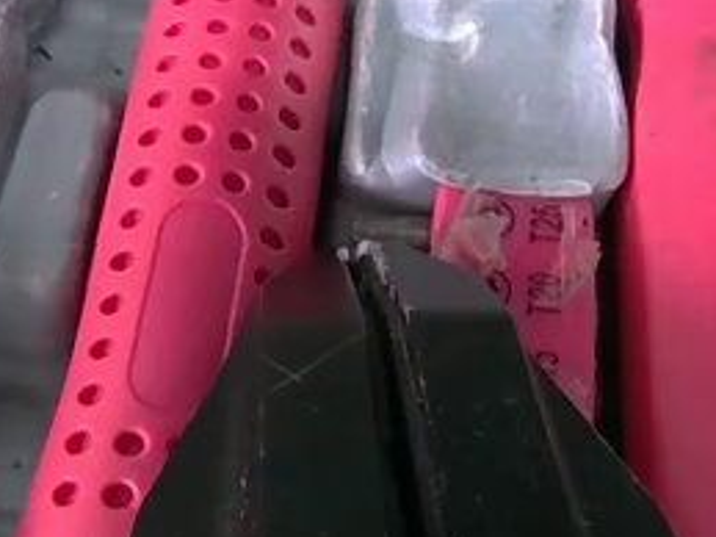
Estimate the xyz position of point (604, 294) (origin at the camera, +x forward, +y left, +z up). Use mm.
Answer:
(113, -25, -3)

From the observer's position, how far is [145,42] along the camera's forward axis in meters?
0.12

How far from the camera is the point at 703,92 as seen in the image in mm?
116

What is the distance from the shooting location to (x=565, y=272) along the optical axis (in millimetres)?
109

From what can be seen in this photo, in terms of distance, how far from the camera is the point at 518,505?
6.4cm

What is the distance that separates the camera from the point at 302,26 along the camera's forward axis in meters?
0.12

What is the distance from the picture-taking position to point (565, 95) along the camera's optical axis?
119 mm

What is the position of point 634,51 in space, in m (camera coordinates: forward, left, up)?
(0.124, -0.031, 0.025)

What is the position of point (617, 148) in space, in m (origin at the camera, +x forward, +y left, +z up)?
(0.117, -0.027, 0.013)

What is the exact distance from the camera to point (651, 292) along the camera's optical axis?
0.11 metres

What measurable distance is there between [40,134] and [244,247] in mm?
29

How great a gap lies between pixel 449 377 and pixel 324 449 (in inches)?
0.43

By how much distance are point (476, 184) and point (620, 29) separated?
1.27 inches

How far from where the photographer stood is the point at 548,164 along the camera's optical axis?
11.4 centimetres

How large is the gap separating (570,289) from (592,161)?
15mm

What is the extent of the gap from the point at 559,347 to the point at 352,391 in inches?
1.49

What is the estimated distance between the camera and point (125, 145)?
112 millimetres

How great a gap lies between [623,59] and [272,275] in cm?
5.2
